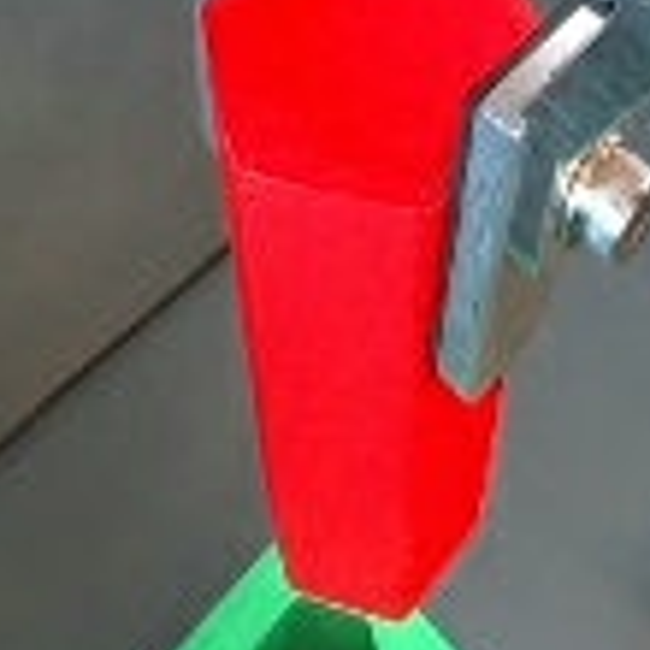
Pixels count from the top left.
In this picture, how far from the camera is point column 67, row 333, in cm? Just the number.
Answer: 45.3
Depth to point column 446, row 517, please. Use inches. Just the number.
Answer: 6.7
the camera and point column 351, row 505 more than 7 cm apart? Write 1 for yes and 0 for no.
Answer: 1
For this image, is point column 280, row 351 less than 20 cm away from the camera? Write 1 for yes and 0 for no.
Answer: 1
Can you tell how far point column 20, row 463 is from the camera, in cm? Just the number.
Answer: 43.2
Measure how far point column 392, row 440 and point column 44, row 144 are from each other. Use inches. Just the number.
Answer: 13.3
